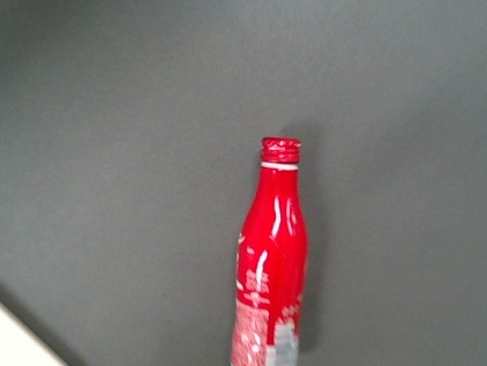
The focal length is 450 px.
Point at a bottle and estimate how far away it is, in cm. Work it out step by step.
Position in the image: (271, 241)
Edges: (236, 262), (304, 266)
Span in pixels = √((304 - 236)² + (266 - 262)²) = 68 px
Actual span ≈ 4.7 cm
Distance = focal length · actual span / span in pixels = 450 · 4.7 / 68 = 31.1 cm
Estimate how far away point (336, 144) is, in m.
0.331
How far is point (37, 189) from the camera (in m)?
0.338
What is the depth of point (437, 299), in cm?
35.5
